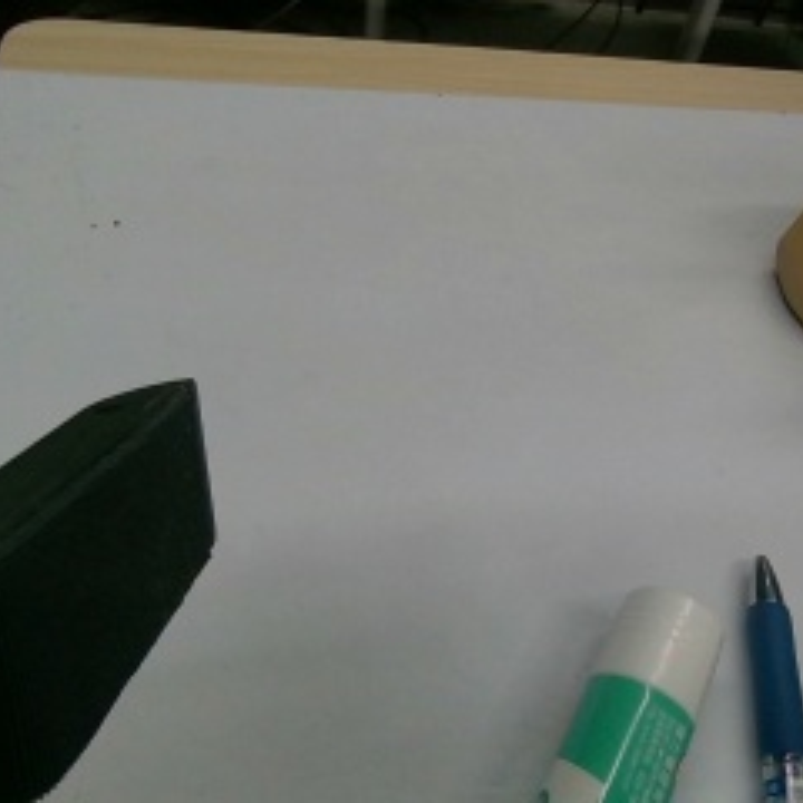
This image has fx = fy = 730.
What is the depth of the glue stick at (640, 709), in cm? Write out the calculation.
True size ≈ 2.3 cm
Edge pixels: (587, 688), (689, 730)
Size in the image = √((689 - 587)² + (730 - 688)²) = 110 px
Depth = focal length · true size / size in the image = 730 · 2.3 / 110 = 15.3 cm
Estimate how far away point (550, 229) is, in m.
0.30
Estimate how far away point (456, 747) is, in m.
0.17
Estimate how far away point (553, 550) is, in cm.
20.3
